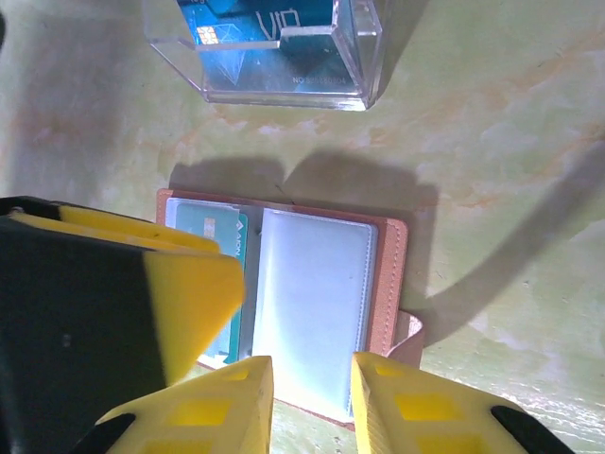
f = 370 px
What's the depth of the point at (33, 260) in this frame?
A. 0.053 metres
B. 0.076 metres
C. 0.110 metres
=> B
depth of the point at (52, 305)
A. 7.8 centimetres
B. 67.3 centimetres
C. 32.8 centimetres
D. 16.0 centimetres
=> A
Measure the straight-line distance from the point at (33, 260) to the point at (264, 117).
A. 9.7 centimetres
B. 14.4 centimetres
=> B
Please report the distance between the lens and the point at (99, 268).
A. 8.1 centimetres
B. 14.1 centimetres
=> A
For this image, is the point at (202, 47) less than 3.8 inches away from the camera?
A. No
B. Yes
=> A
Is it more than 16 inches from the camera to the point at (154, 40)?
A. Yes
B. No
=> B
